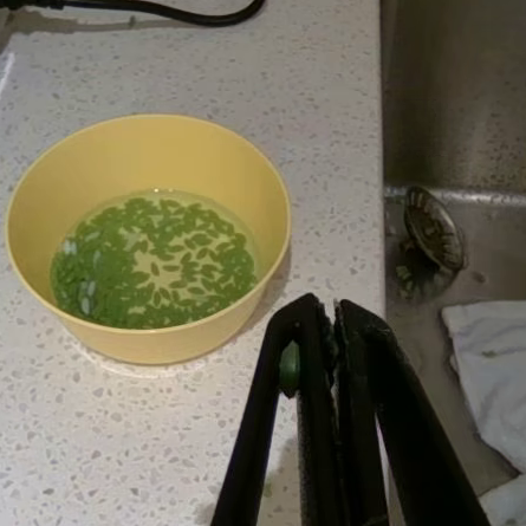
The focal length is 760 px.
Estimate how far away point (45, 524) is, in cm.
27.9
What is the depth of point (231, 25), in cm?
41.6
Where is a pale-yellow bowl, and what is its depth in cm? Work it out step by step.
Position in the image: (141, 153)
Endpoints: (61, 321), (243, 139)
Size in the image = sqrt((243 - 61)^2 + (321 - 139)^2) = 257 px
Physical size ≈ 10.6 cm
Depth = focal length * physical size / size in the image = 760 * 10.6 / 257 = 31.3 cm
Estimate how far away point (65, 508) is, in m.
0.282
